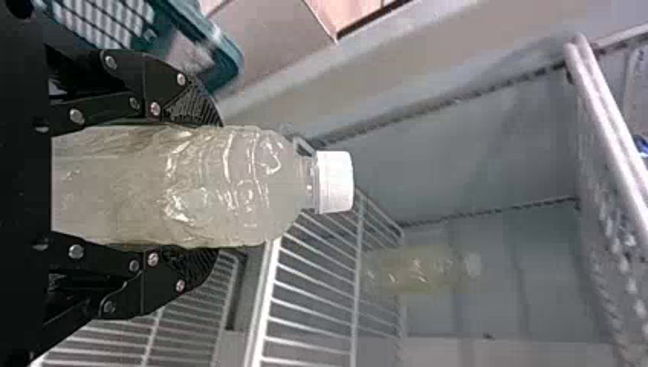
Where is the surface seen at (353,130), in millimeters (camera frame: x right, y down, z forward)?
(29, -61, 399)

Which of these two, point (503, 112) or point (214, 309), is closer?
point (503, 112)

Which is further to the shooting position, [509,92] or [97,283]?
[509,92]

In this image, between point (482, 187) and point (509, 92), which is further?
point (482, 187)

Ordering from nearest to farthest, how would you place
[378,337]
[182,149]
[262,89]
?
[182,149] → [262,89] → [378,337]

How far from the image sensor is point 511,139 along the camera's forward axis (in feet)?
1.273

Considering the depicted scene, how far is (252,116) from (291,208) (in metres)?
0.265

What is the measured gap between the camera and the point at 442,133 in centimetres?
39.0

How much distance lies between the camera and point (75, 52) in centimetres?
10.7

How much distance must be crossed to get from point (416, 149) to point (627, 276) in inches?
9.28

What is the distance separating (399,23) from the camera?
28.8 cm

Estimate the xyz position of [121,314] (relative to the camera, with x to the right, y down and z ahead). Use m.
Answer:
(-0.074, 0.047, 0.118)

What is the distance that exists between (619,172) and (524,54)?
14.3cm

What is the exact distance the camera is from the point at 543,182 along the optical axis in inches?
17.95

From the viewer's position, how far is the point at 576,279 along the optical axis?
1.544 feet

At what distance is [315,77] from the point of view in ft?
1.118

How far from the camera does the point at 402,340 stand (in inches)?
21.38

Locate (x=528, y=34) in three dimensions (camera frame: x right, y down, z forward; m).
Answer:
(0.165, -0.123, 0.273)

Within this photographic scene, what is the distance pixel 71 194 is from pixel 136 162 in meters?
0.029

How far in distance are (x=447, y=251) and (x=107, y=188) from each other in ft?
1.258

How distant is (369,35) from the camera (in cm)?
30.5

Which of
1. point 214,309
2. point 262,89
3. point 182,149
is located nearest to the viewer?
point 182,149

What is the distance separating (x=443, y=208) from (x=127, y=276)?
50.7cm
